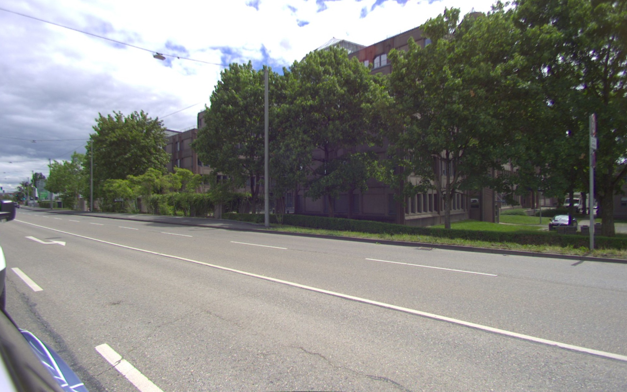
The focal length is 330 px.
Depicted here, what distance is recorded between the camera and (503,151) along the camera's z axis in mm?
14461

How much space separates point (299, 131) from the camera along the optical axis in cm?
1944

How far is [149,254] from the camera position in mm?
9275

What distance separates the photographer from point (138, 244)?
11988mm

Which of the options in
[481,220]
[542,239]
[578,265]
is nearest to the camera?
[578,265]

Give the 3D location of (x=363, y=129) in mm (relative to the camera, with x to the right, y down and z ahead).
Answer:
(3247, -3787, 19303)

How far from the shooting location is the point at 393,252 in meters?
9.82

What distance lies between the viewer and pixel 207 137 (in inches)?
994

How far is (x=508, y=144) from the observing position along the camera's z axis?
16.0 meters

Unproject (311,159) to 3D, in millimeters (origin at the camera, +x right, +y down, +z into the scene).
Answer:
(136, -1997, 18856)

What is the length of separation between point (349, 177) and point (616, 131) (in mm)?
12095

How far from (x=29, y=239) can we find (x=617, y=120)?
24.4 m

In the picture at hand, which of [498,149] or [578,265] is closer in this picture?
[578,265]

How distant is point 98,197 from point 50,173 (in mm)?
23850

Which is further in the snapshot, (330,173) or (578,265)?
(330,173)

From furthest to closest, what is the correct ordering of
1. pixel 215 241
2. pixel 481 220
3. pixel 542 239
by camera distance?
pixel 481 220
pixel 542 239
pixel 215 241

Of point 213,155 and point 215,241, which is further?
point 213,155

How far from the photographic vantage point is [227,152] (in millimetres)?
23127

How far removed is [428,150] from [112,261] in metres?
14.5

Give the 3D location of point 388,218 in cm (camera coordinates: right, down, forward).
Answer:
(686, 194, 2804)

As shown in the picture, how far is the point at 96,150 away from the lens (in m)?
47.7

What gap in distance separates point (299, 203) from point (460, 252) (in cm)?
2700

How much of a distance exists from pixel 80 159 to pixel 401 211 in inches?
2326
